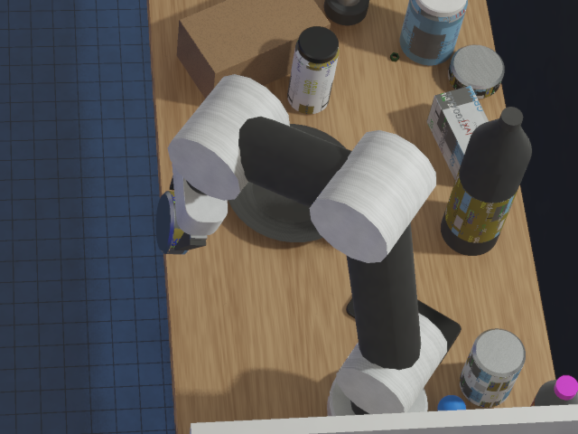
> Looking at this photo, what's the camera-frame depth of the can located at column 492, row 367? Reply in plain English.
The camera's distance to the can located at column 492, row 367 comes out to 2.40 m.
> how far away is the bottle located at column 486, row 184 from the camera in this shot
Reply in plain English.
The bottle located at column 486, row 184 appears at a camera distance of 2.44 m.
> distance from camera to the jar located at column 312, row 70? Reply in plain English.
Looking through the camera, the jar located at column 312, row 70 is about 2.60 m away.
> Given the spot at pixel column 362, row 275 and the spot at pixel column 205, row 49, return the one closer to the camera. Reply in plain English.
Looking at the spot at pixel column 362, row 275 and the spot at pixel column 205, row 49, the camera sits closer to the spot at pixel column 362, row 275.
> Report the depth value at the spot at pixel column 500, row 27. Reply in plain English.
The spot at pixel column 500, row 27 is at a depth of 3.72 m.
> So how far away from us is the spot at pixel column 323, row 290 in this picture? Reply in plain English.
The spot at pixel column 323, row 290 lies at roughly 2.56 m from the camera.
